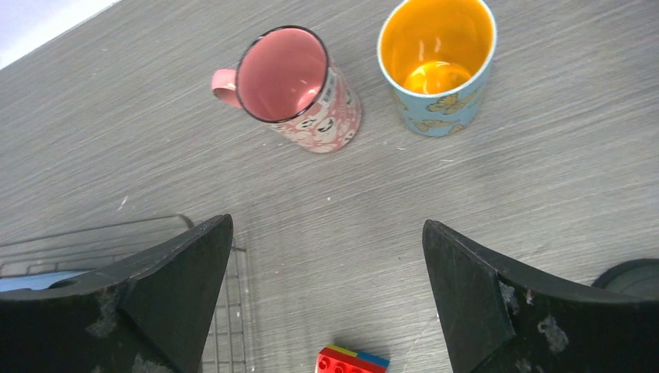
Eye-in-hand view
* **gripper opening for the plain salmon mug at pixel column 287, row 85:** 3 inches
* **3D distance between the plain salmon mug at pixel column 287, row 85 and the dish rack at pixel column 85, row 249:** 16 inches
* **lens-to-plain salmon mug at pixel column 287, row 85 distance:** 13 inches
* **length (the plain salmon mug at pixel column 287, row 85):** 5 inches
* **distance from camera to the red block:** 12 inches
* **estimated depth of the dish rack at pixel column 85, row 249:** 19 inches
